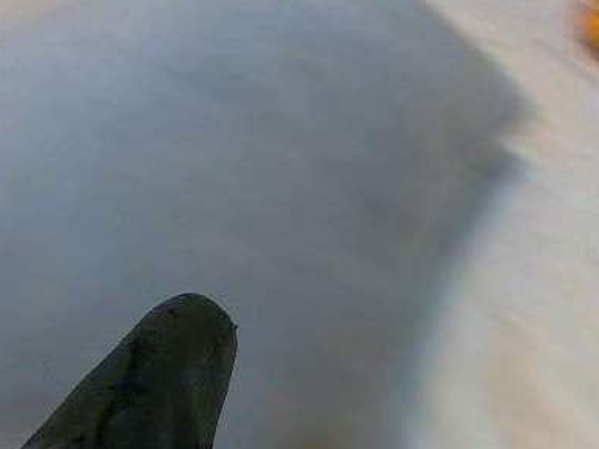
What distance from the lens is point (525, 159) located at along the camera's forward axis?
1.448 feet

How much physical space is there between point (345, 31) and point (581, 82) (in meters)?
0.354

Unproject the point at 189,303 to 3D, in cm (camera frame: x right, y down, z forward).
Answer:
(-1.7, 1.2, 9.9)

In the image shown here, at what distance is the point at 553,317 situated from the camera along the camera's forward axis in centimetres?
32.4

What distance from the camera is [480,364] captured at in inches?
11.80

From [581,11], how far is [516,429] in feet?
1.691

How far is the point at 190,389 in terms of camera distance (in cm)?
8.4

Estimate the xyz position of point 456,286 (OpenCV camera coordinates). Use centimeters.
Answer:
(8.6, 3.4, 33.8)

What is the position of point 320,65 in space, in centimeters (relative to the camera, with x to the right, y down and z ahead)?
(0.9, -6.2, 25.5)

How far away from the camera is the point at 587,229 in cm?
38.3

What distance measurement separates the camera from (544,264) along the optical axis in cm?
35.6

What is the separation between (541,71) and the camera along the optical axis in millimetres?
546

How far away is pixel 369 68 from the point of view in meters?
0.258

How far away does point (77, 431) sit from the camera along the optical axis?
66 millimetres

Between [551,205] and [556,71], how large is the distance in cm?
20.1

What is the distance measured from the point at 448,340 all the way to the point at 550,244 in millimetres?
108
